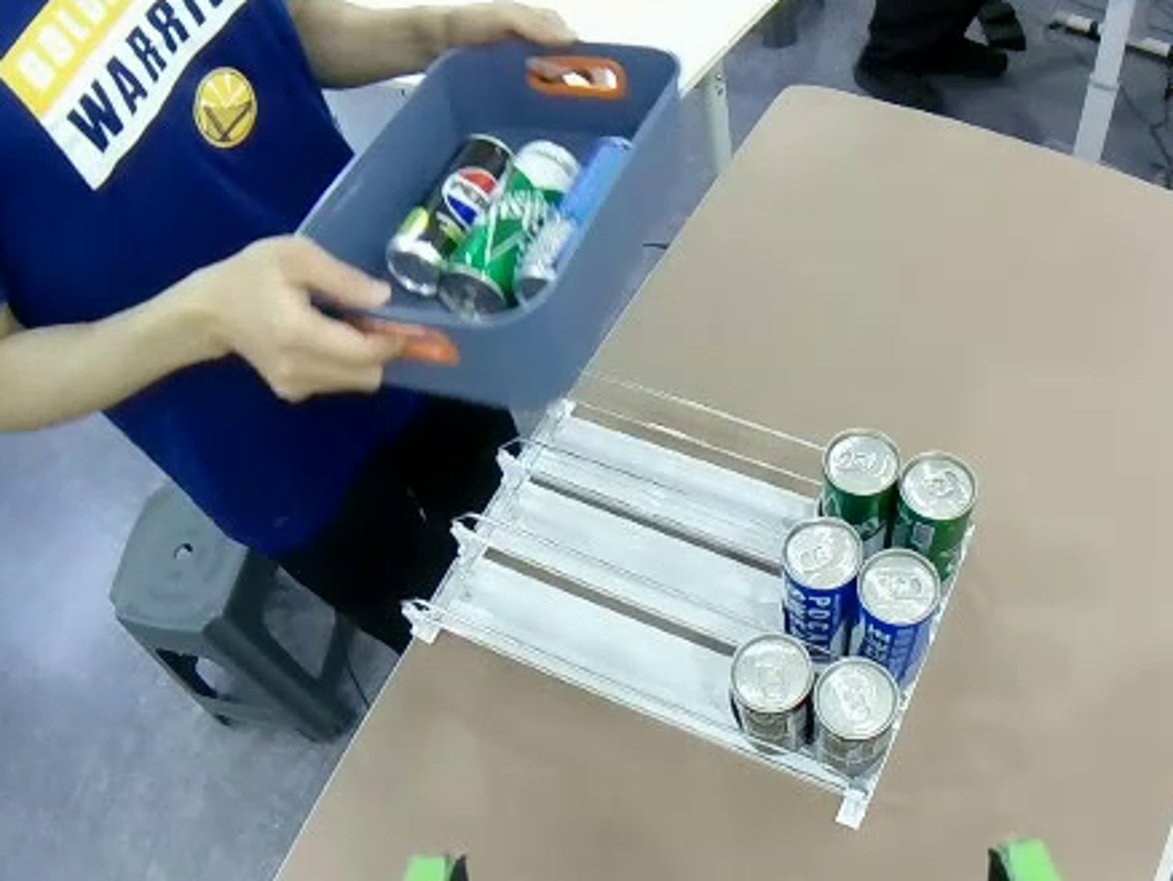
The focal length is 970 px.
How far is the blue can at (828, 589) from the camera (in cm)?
60.4
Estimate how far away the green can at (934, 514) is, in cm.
63.8
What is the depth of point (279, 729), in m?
1.659
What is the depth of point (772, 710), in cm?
57.9
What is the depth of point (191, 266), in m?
0.583
